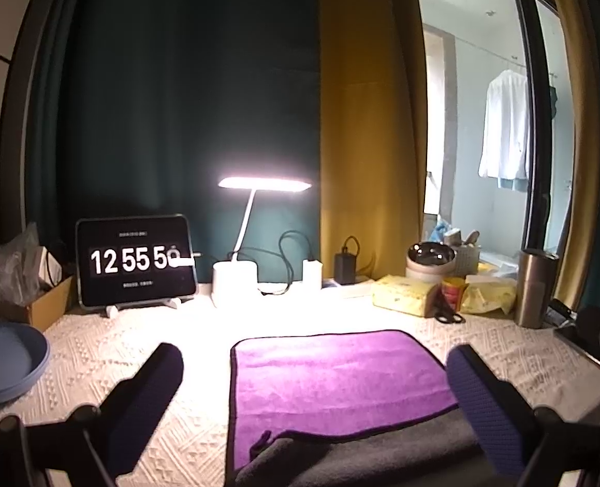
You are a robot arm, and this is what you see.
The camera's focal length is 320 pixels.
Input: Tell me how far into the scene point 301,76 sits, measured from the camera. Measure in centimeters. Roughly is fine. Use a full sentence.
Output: The camera is separated from point 301,76 by 63 cm.
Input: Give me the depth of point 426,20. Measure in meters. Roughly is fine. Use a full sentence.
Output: In camera coordinates, point 426,20 has a depth of 2.05 m.
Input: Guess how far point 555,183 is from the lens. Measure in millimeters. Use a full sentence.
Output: Point 555,183 is at a depth of 1690 mm.
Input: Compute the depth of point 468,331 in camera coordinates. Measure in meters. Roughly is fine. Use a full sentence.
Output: Point 468,331 is at a depth of 0.52 m.
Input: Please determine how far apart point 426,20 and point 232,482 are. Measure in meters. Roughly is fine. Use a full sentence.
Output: The Euclidean distance from point 426,20 to point 232,482 measures 3.01 m.
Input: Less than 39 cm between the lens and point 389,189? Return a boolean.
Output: False
